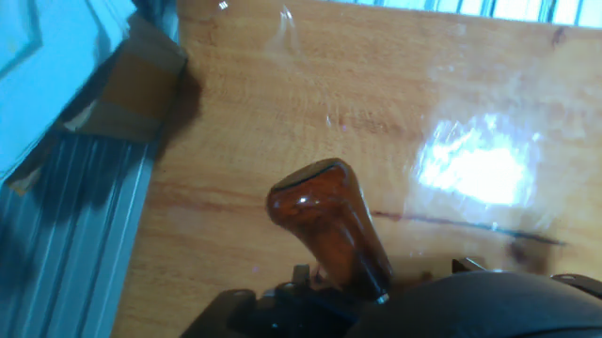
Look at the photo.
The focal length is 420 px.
what's the gap in depth from the surface at column 15, row 60 to the surface at column 23, row 299
I need it in meters.
0.130 m
How far away from the viewer does the surface at column 126, row 253 sit? I need it in meters.
0.437 m
For the log: distance between the surface at column 443, row 38 and the surface at column 430, row 157? I need it in meters.
0.110 m
Which is farther away in this picture, the surface at column 443, row 38 or the surface at column 21, row 303?
the surface at column 21, row 303
What's the camera depth reading for the surface at column 227, row 207? I need it in meters.
0.413 m
